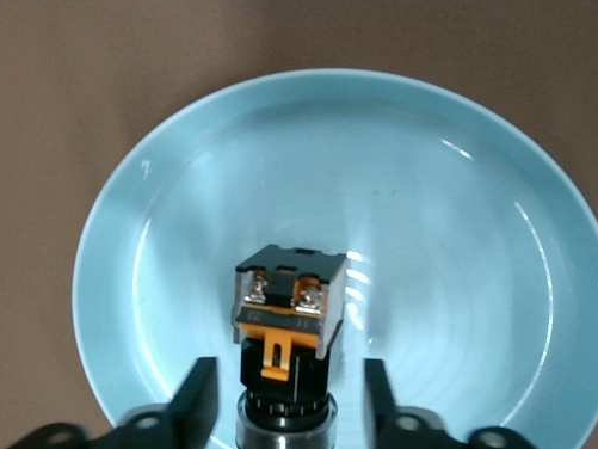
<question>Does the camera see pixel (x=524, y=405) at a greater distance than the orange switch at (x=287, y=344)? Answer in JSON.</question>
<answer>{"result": true}</answer>
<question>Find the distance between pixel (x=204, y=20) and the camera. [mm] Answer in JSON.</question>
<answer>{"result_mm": 149}</answer>
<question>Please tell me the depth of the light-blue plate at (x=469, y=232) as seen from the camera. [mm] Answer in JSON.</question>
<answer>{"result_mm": 151}</answer>
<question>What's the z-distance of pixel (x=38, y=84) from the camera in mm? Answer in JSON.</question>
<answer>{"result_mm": 164}</answer>
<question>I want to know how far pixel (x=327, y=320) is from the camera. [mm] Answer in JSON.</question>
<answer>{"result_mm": 133}</answer>
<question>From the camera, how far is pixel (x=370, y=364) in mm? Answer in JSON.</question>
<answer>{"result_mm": 153}</answer>
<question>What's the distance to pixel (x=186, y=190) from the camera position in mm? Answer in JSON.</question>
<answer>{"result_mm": 159}</answer>
